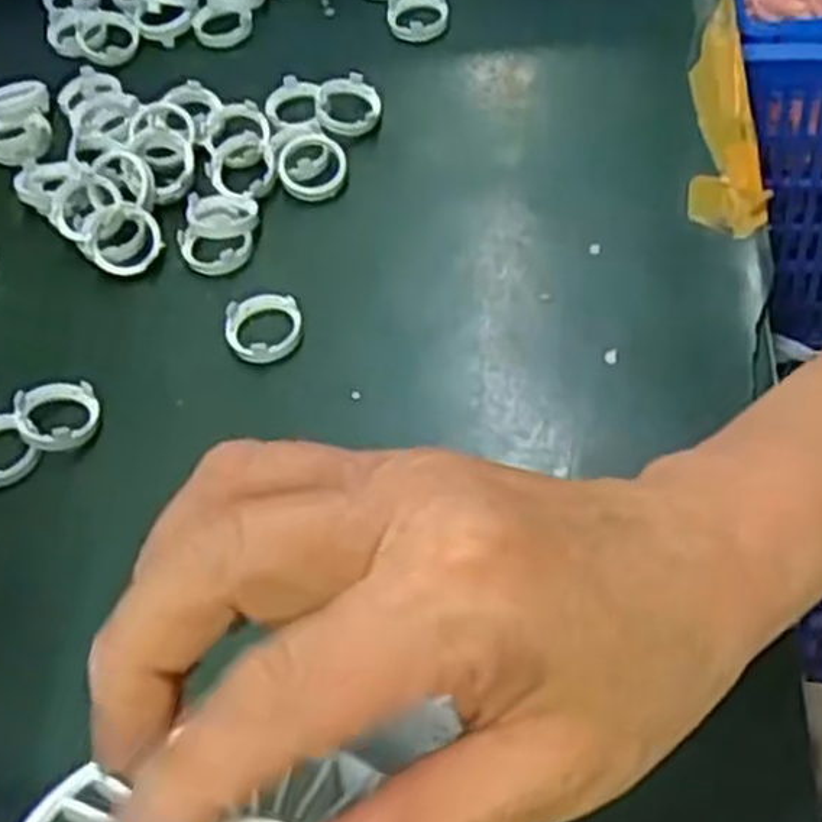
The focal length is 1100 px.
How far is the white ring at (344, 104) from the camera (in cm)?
45.6
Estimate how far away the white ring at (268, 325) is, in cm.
40.0
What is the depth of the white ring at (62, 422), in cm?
38.1
